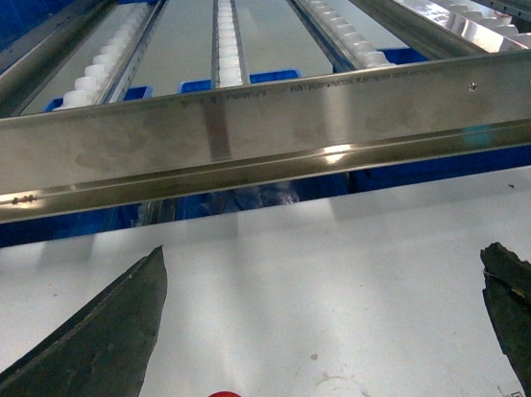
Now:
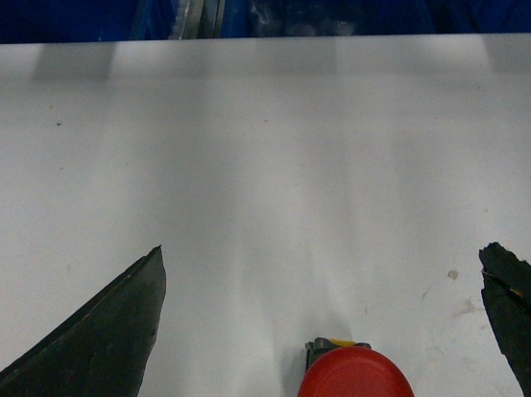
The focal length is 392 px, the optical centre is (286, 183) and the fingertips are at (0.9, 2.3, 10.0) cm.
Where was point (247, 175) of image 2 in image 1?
[181, 311]
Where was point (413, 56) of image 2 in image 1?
[286, 217]
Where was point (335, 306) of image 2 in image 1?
[239, 390]
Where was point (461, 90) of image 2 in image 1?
[316, 235]
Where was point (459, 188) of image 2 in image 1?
[317, 298]
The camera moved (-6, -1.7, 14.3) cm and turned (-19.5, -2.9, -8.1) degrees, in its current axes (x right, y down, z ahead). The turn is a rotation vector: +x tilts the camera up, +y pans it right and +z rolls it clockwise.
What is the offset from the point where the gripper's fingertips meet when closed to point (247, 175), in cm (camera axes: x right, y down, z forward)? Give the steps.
Same point in image 1: (181, 311)
Lens distortion: small
Corrected for the turn = (181, 311) rotated by (19.5, 2.9, 8.1) degrees = (199, 159)
Shift in x = 199 − 247 = -48 px
Pixels from centre = 199 − 286 = -87 px
Depth = (focal length × move right − pixels from centre × move ahead) / shift = (392 × (-6) − (-87) × 14.3) / (-48) = (-2352 − (-1244.1)) / (-48) = -1107.9 / (-48) = 23.1 cm
Right of the camera = (x − centre x) × depth / focal length = (247 − 286) × 23.1 / 392 = -2.3 cm
Down from the camera = (y − centre y) × depth / focal length = (175 − 183) × 23.1 / 392 = -0.5 cm
Offset = (right, down, depth) − fingertips = (-2.3, -0.5, 23.1) − (0.9, 2.3, 10.0) = (-3.2, -2.8, 13.1) cm
If I closed now, would that point be between the fingertips? no
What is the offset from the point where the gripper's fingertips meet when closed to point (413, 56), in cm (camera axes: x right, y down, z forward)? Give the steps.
Same point in image 1: (286, 217)
Lens distortion: small
Corrected for the turn = (286, 217) rotated by (19.5, 2.9, 8.1) degrees = (311, 83)
Shift in x = 311 − 413 = -102 px
Pixels from centre = 311 − 286 = 25 px
Depth = (focal length × move right − pixels from centre × move ahead) / shift = (392 × (-6) − 25 × 14.3) / (-102) = (-2352 − 357.5) / (-102) = -2709.5 / (-102) = 26.6 cm
Right of the camera ≈ 8.7 cm
Down from the camera ≈ -8.8 cm
Offset = (right, down, depth) − fingertips = (8.7, -8.8, 26.6) − (0.9, 2.3, 10.0) = (7.8, -11.1, 16.6) cm
If I closed now, would that point be between the fingertips? no
